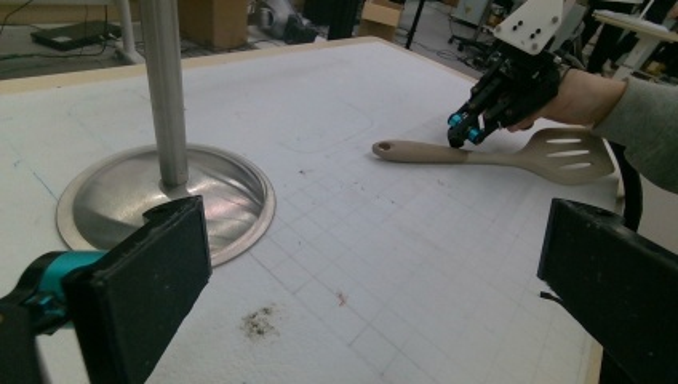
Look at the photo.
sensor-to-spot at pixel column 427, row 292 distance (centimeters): 25
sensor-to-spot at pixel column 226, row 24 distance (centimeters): 197
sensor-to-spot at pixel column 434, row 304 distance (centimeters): 24
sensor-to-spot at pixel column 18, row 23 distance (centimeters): 165
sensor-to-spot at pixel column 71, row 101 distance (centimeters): 34
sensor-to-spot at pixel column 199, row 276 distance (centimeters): 8
